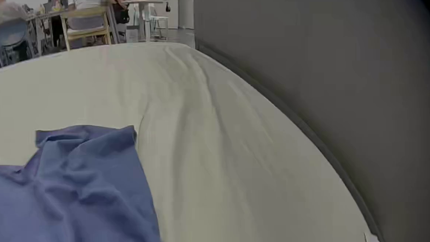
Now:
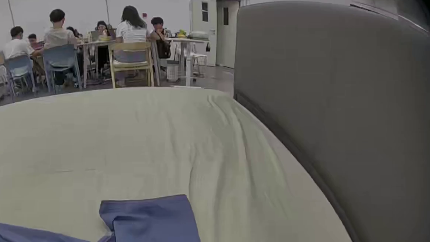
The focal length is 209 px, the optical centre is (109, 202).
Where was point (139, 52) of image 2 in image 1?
[94, 17]
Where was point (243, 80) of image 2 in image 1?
[205, 30]
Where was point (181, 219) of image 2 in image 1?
[126, 183]
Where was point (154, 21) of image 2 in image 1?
out of view
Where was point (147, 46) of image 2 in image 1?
[102, 10]
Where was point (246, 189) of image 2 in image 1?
[215, 137]
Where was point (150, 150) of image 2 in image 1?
[90, 105]
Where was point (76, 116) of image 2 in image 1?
[15, 85]
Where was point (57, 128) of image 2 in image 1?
out of view
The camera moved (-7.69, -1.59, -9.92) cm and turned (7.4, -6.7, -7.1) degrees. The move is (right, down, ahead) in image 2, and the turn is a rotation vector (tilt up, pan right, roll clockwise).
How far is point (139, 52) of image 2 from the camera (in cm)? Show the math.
Match in image 1: (94, 17)
Lens distortion: too large to triangulate
Depth by eye ≈ 217.9 cm
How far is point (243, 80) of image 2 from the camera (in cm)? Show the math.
Match in image 1: (205, 30)
Lens distortion: too large to triangulate
Depth by eye ≈ 76.4 cm
